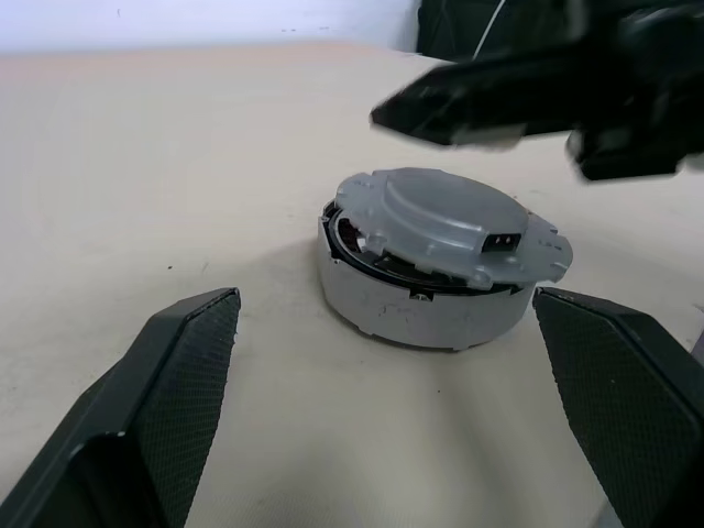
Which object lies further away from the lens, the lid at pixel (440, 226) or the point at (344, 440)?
The lid at pixel (440, 226).
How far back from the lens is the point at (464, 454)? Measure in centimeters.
12 centimeters.
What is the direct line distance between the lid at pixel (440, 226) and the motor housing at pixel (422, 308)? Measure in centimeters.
3 centimeters.
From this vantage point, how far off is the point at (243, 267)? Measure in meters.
0.19 meters.
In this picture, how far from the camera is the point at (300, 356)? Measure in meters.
0.14 meters.
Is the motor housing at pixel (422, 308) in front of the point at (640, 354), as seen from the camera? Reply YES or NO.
NO.
